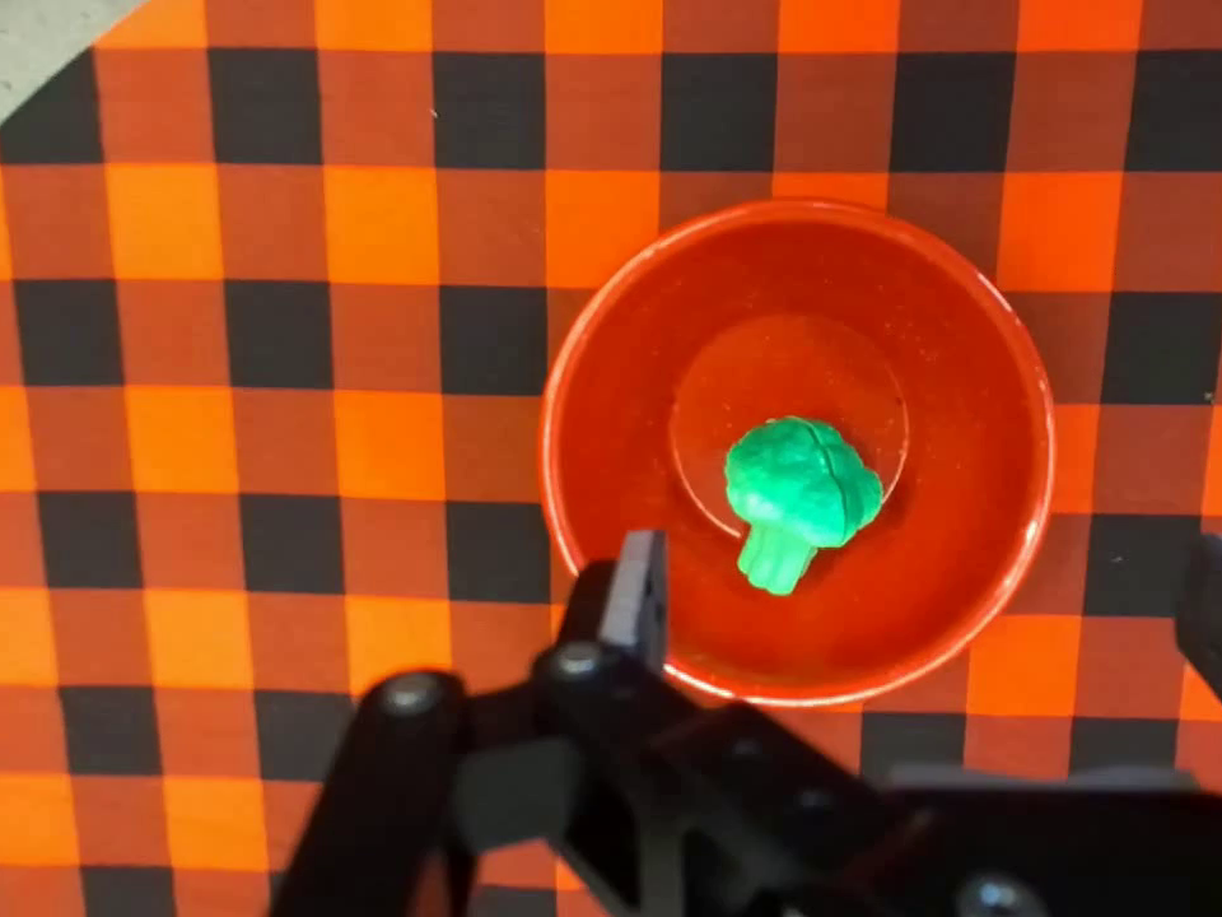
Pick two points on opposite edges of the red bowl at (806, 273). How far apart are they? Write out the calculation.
Physical size ≈ 16.2 cm
Edge pixels: (621, 267), (981, 631)
Size in the image = √((981 - 621)² + (631 - 267)²) = 512 px
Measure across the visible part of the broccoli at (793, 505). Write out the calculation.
Physical size ≈ 4.7 cm
Edge pixels: (737, 442), (830, 548)
Size in the image = √((830 - 737)² + (548 - 442)²) = 141 px
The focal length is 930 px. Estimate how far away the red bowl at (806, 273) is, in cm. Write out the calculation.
Depth = focal length × physical size / size in the image = 930 × 16.2 / 512 = 29.4 cm
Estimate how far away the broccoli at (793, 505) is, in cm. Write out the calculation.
Depth = focal length × physical size / size in the image = 930 × 4.7 / 141 = 31.0 cm
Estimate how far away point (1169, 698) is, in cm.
36.5
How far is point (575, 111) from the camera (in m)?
0.34
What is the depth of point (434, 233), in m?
0.35
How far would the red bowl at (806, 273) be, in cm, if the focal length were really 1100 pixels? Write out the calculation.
Depth = focal length × physical size / size in the image = 1100 × 16.2 / 512 = 34.8 cm
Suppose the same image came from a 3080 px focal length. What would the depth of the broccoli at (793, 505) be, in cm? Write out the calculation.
Depth = focal length × physical size / size in the image = 3080 × 4.7 / 141 = 102.7 cm
